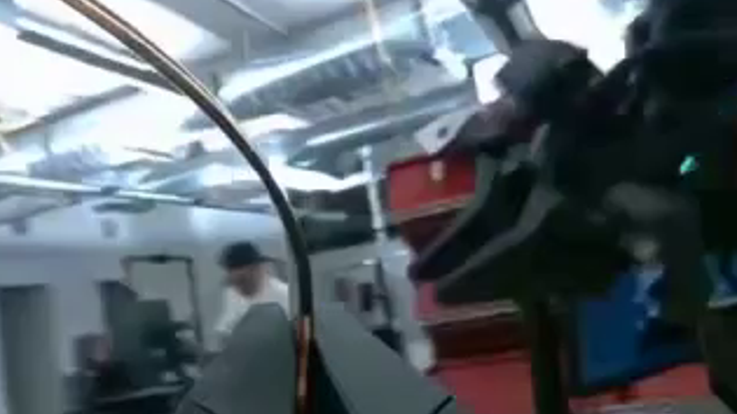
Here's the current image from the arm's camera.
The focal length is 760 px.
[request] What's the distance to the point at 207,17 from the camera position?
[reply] around 4.13 metres
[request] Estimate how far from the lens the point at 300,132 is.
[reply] around 4.62 metres
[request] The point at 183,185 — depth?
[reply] around 4.68 metres
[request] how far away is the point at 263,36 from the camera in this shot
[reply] around 4.55 metres
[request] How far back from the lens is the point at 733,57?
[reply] around 0.38 metres
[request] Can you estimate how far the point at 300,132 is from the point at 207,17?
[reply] around 0.91 metres
